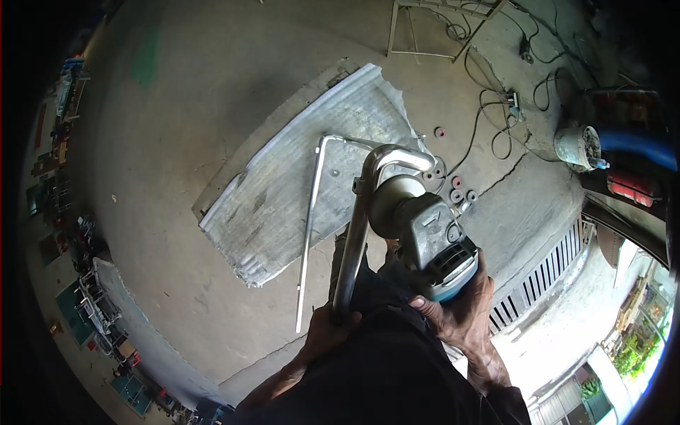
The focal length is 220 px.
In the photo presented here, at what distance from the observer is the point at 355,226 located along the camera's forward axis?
0.269 meters

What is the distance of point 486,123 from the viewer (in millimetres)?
1102

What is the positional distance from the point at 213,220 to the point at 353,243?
741mm

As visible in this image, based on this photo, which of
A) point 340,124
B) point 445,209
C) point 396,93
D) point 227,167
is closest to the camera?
point 445,209

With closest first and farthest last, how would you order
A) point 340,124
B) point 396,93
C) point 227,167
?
point 396,93
point 340,124
point 227,167

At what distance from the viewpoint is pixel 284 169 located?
677mm

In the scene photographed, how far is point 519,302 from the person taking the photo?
4.958ft

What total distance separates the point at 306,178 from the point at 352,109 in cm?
26.5

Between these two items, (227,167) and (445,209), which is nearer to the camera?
(445,209)

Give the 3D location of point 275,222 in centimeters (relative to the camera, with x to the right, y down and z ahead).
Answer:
(-26.9, -1.6, 74.0)

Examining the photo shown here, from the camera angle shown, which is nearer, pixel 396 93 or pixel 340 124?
pixel 396 93

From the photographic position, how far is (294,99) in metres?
0.594

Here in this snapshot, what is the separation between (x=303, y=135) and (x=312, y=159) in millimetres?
84

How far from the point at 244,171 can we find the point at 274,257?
0.339 metres

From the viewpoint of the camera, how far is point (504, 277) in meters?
1.308

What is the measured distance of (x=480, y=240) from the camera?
4.305 feet

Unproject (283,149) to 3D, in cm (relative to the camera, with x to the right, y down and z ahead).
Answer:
(-22.2, -25.6, 65.7)

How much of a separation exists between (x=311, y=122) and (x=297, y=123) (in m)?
0.045

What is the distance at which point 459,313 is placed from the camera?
19.9 centimetres

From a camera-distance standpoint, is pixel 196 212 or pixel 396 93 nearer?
pixel 396 93

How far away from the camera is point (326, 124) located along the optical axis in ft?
2.026

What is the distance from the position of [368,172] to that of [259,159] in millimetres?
568

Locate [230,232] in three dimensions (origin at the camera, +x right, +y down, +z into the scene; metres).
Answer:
(-0.480, 0.020, 0.773)
